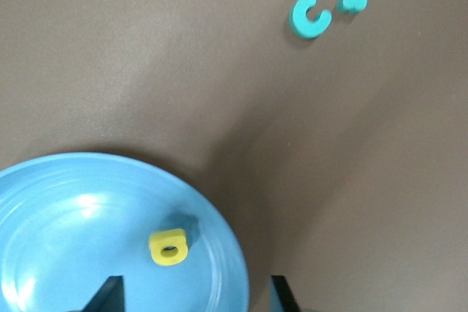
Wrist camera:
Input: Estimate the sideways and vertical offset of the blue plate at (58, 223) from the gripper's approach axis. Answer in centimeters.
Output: Go 9.4 cm to the left and 2.4 cm up.
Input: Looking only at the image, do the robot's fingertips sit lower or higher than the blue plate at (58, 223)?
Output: The robot's fingertips are lower in the image.
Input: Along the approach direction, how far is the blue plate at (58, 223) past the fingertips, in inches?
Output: Approximately 1.5 in.
